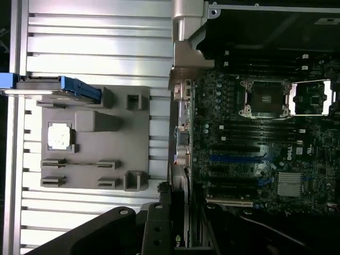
1. Estimate the true distance between point (128, 132) and point (107, 120). Use centimeters. Roughly is fine. Digits only.
8
2. Which is closer: point (115, 74), point (107, 120)?
point (107, 120)
3. Checking: how far is point (280, 117) from my camera right now? Use centimeters. Roughly is fine. Digits only.
39
4. how about point (284, 161), is it farther than 20 centimeters from the camera
True or false?
true
5. How far does point (120, 212) lie from the point of view of this shot? Use centimeters. Roughly is fine. Digits only.
10
6. What distance separates point (128, 132) from the camera? Use centimeters. Roughly is fine. Digits only.
42
